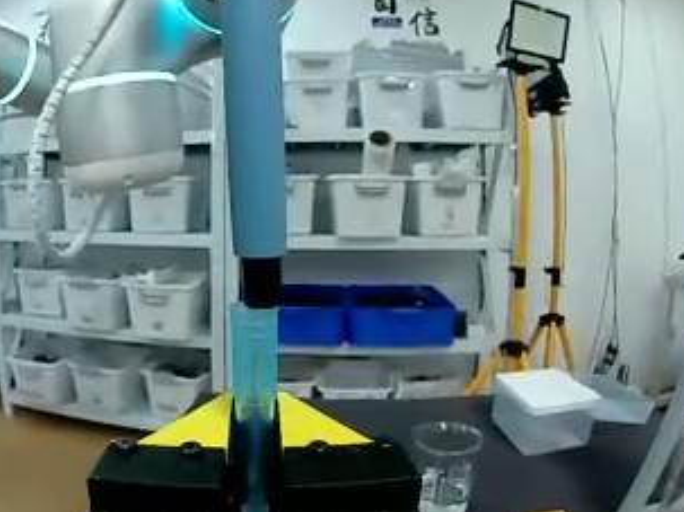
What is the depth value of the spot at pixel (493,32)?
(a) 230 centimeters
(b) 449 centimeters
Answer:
(a) 230 centimeters
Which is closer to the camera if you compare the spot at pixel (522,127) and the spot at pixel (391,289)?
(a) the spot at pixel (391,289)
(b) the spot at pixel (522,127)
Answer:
(b) the spot at pixel (522,127)
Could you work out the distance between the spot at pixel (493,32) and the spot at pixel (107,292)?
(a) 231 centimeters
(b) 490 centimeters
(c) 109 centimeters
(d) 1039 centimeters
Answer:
(a) 231 centimeters
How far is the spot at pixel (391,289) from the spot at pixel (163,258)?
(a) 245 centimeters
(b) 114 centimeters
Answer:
(b) 114 centimeters
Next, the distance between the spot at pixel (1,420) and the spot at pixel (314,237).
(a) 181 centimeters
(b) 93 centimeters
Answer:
(a) 181 centimeters
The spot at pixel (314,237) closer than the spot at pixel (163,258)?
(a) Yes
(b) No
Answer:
(a) Yes
